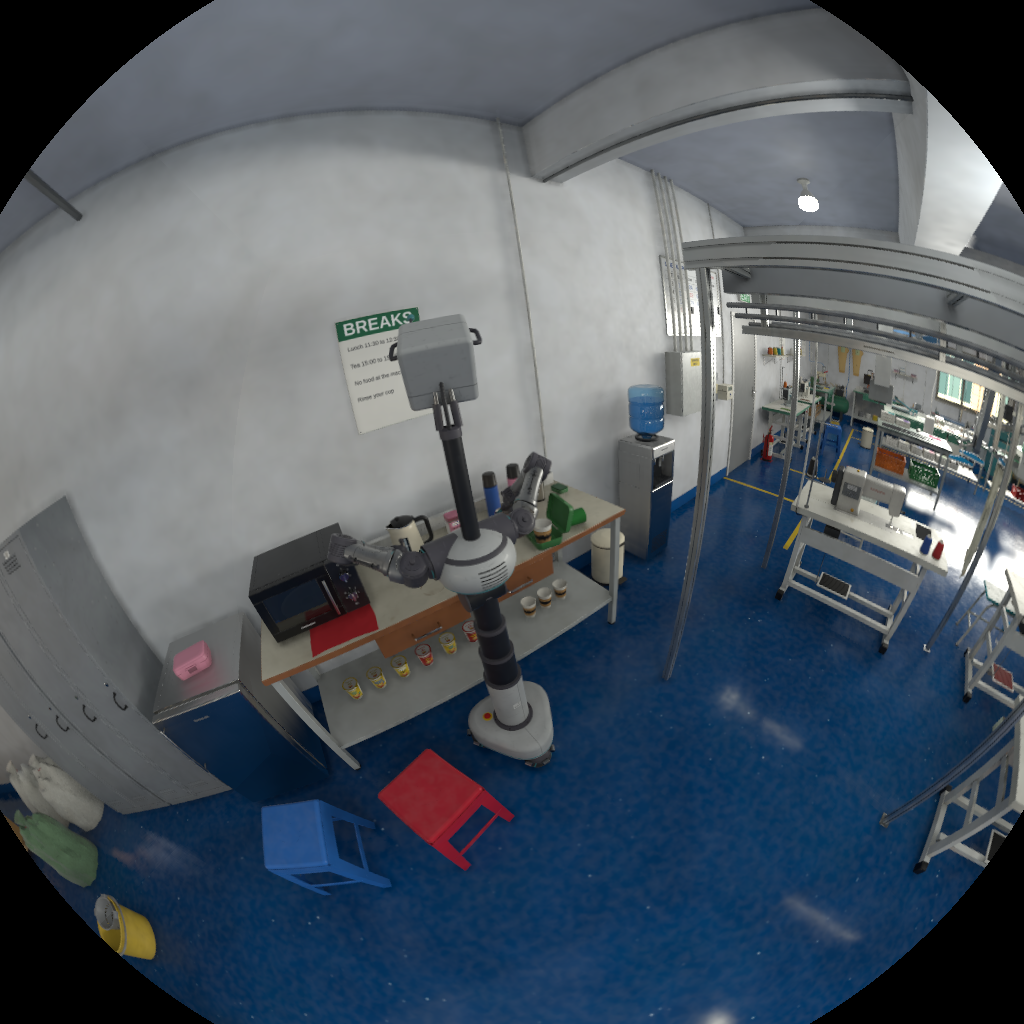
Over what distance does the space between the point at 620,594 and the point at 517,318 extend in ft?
6.501

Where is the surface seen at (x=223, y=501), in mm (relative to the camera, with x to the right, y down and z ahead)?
(-1346, -49, 1286)

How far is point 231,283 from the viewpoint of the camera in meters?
0.982

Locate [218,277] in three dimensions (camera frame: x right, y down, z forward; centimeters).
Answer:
(-127.7, -102.0, 93.2)

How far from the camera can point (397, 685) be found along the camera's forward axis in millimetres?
1705

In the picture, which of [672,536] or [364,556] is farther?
[672,536]

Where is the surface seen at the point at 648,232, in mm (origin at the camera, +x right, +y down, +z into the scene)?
(1096, -2245, 2103)

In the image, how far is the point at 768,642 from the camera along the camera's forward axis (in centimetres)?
178.3

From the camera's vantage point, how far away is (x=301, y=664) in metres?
1.110

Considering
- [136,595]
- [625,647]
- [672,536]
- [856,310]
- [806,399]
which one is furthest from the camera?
[806,399]

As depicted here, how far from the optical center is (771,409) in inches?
157.53

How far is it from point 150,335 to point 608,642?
2990mm

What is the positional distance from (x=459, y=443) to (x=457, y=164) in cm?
176.8

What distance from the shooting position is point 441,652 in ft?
6.247

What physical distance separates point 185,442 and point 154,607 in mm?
908

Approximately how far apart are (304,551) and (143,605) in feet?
3.658

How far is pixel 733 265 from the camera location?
0.764 metres

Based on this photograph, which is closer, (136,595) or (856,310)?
(856,310)

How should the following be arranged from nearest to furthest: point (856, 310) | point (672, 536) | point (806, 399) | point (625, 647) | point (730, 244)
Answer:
1. point (730, 244)
2. point (856, 310)
3. point (625, 647)
4. point (672, 536)
5. point (806, 399)

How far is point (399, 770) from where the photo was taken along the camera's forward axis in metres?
1.456

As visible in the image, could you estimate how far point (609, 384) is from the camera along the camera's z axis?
93.39 inches

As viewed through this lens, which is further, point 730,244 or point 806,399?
point 806,399

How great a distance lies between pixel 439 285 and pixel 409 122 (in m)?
1.075
